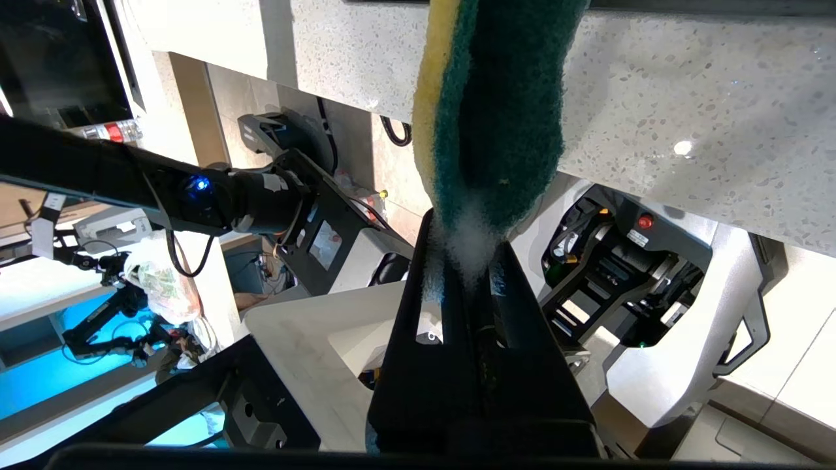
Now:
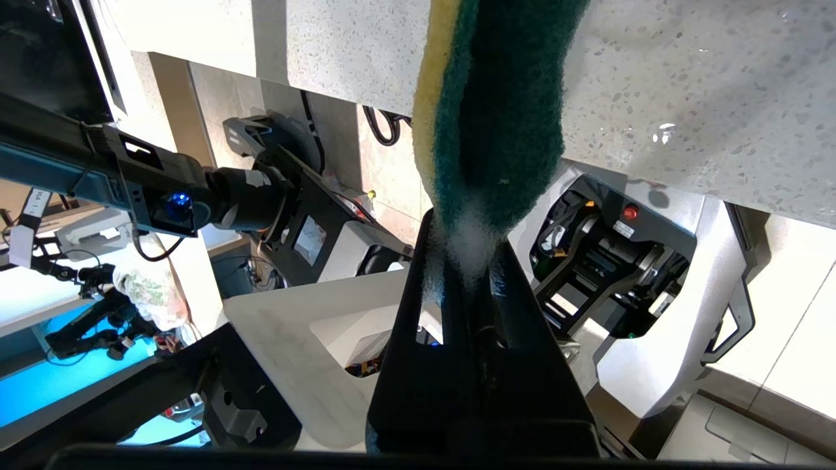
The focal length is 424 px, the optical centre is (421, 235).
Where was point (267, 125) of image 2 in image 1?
[281, 122]
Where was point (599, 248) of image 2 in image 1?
[612, 256]
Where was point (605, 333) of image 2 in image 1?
[615, 340]
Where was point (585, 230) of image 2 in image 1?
[598, 237]
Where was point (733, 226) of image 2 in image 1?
[750, 239]
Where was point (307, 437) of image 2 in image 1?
hidden
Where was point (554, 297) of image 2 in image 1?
[565, 304]
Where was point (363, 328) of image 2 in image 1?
[378, 338]
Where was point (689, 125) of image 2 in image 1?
[715, 155]
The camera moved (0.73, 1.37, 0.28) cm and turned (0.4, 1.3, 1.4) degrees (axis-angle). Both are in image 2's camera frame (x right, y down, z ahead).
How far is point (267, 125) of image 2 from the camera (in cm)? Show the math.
Match in image 1: (281, 122)
Lens distortion: small
Without the rotation = (281, 122) rotated by (-0.4, -1.3, -1.4) degrees = (268, 128)
Parallax in y = 128 - 125 = 3 px, too small to triangulate
Estimated depth ≈ 225.8 cm
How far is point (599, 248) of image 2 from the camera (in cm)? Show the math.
Match in image 1: (612, 256)
Lens distortion: small
Without the rotation = (612, 256) rotated by (-0.4, -1.3, -1.4) degrees = (601, 254)
Parallax in y = 254 - 248 = 6 px, too small to triangulate
Estimated depth ≈ 98.7 cm
